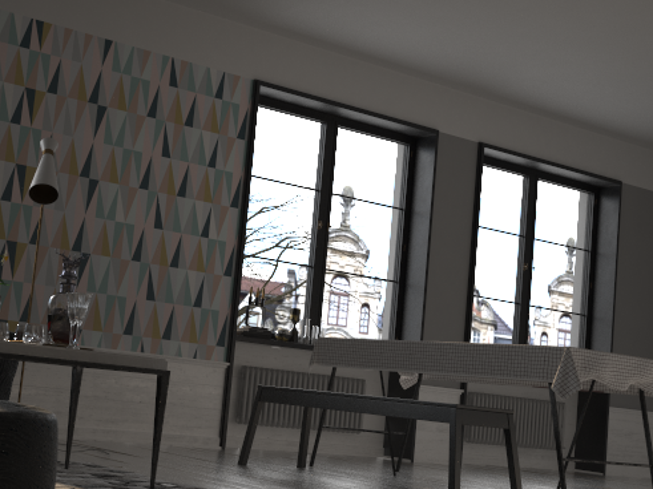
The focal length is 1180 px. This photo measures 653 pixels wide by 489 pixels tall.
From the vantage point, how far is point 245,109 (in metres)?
8.37

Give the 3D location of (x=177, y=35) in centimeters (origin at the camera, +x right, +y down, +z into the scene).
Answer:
(-102, -144, 803)

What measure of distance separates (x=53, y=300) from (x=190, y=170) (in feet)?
11.2

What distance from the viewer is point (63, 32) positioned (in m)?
7.46

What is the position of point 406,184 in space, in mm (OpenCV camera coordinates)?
(632, -488, 9608)

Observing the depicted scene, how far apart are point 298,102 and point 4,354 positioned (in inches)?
202

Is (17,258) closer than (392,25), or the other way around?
(17,258)

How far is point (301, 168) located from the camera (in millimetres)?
48418

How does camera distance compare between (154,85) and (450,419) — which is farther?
(154,85)

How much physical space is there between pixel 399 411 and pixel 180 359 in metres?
2.50

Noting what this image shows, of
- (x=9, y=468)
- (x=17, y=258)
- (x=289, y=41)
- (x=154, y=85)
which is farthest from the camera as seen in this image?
(x=289, y=41)

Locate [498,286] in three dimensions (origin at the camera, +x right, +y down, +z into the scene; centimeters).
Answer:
(782, 193, 5558)

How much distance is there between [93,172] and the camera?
298 inches

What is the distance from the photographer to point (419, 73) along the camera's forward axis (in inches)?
367

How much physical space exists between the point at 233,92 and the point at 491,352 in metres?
3.08

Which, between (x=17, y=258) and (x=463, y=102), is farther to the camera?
(x=463, y=102)

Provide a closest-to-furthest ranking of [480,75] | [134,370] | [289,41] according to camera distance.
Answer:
[134,370], [289,41], [480,75]

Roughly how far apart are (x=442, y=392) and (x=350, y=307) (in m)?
40.4

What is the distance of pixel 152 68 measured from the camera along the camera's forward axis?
7.88 metres

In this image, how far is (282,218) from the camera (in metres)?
47.7

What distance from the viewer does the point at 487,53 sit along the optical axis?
8691mm

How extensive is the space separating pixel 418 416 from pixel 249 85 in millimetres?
3491

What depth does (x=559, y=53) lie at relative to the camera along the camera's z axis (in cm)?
858
